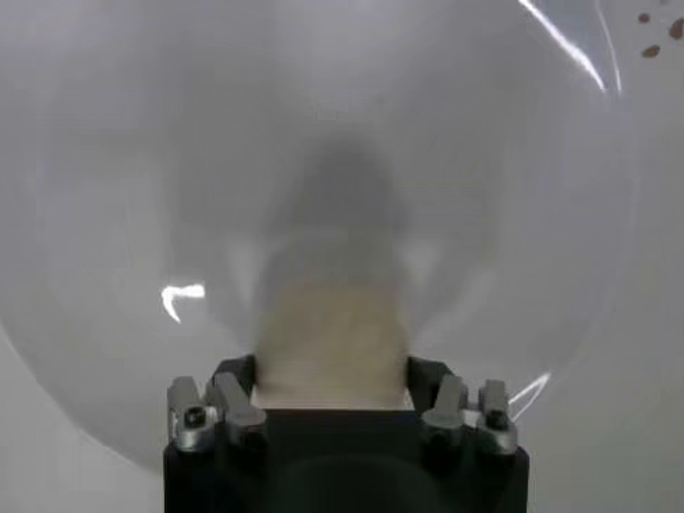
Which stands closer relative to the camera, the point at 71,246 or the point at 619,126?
the point at 71,246

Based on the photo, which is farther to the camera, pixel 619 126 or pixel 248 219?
pixel 619 126

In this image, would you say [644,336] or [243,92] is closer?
[243,92]

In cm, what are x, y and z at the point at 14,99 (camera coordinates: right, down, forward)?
(-15.5, -7.4, 20.3)

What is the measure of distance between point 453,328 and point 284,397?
0.332 ft

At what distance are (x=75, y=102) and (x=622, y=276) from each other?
1.000 feet

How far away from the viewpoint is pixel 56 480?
231 mm

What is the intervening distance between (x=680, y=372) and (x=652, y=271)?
2.73 inches

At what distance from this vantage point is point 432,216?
0.808ft

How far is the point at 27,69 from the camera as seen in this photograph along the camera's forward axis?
202mm

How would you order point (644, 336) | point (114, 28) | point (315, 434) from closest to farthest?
point (315, 434) → point (114, 28) → point (644, 336)

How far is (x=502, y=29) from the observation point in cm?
23.8

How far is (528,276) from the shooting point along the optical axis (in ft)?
0.854

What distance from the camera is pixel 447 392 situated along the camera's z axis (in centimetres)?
17.9

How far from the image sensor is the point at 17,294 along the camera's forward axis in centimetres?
21.5

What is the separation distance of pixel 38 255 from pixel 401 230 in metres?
0.185

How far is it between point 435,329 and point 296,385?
0.278 feet

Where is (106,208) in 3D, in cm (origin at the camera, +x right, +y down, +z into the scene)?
(-11.7, -2.4, 21.7)

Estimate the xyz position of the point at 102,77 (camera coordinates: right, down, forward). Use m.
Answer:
(-0.115, -0.085, 0.209)

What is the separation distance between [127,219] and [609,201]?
258 millimetres

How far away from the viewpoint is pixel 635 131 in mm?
259

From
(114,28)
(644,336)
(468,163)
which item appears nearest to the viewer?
(114,28)

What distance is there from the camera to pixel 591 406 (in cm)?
28.3
